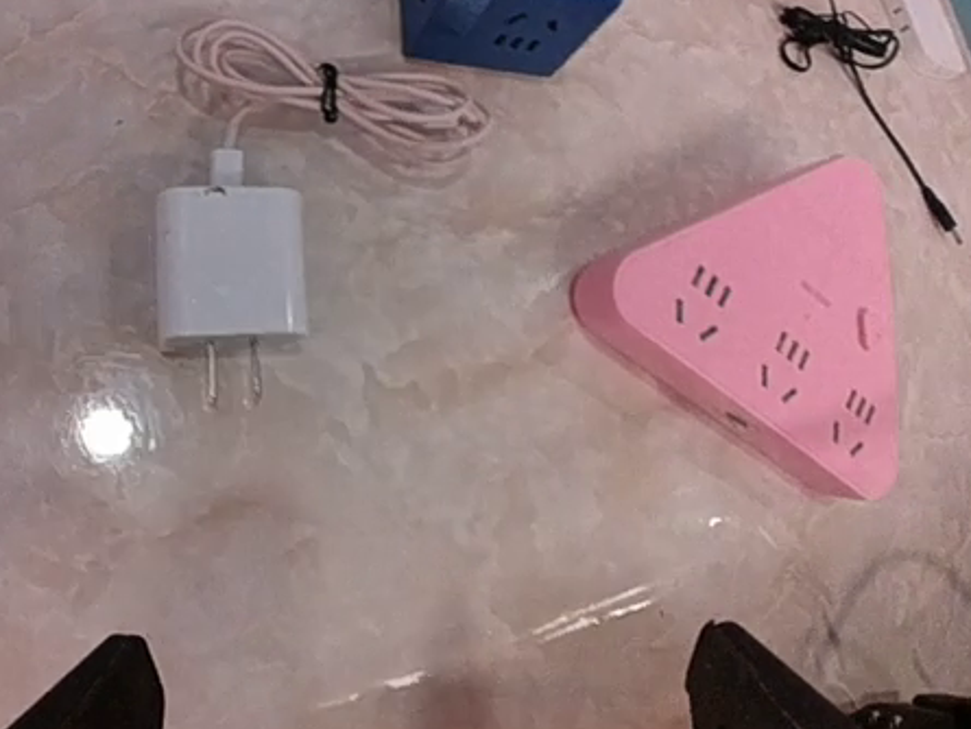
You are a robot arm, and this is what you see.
Input: If the picture were mirrored horizontally, on which side of the pink triangular power strip located at 756,311 would the white charger located at 228,234 show up, left or right?
Output: right
Input: Suppose I rotate this shot 90° counterclockwise to make it portrait. Will the pink triangular power strip located at 756,311 sit higher or lower in the frame than the white charger located at 228,234?
Output: higher
